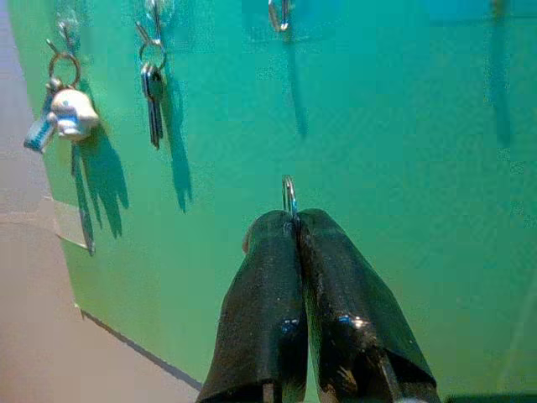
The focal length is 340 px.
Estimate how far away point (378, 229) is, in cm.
16.2
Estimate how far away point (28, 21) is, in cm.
27.7
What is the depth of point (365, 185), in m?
0.16
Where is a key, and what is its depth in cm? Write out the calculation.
Pixel: (152, 79)
Edges: (150, 63), (158, 147)
Size in the image = √((158 - 150)² + (147 - 63)²) = 84 px
Physical size ≈ 4.9 cm
Depth = focal length · physical size / size in the image = 340 · 4.9 / 84 = 19.8 cm
